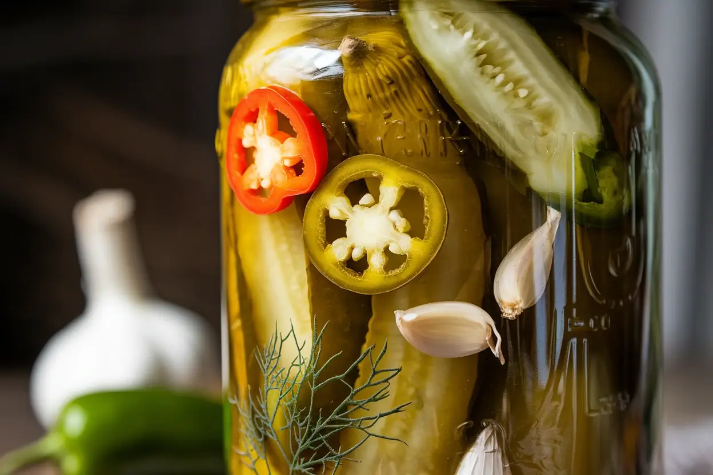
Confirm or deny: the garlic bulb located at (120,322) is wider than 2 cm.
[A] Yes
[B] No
[A] Yes
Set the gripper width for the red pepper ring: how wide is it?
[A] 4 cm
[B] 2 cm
[B] 2 cm
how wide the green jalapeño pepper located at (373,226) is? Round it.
3 cm.
